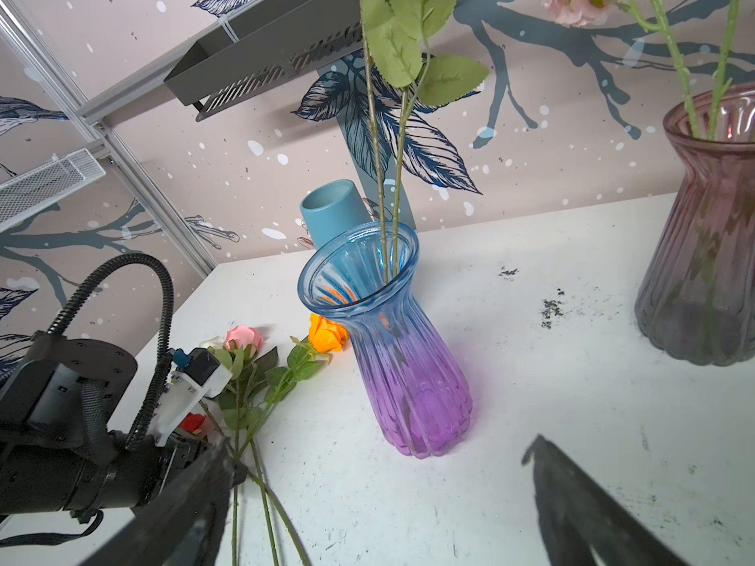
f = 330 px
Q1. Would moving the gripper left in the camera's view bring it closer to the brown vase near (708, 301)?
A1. no

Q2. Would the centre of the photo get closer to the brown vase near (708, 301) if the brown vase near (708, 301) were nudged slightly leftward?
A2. yes

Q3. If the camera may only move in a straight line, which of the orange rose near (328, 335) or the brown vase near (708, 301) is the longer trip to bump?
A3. the orange rose

